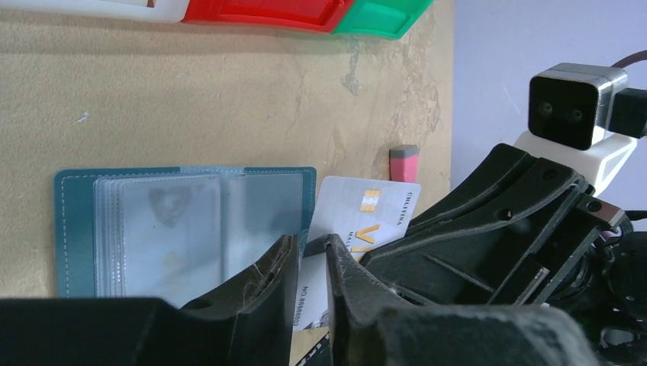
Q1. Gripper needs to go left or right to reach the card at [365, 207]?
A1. right

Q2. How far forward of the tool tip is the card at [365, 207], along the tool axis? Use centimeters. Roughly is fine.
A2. 1

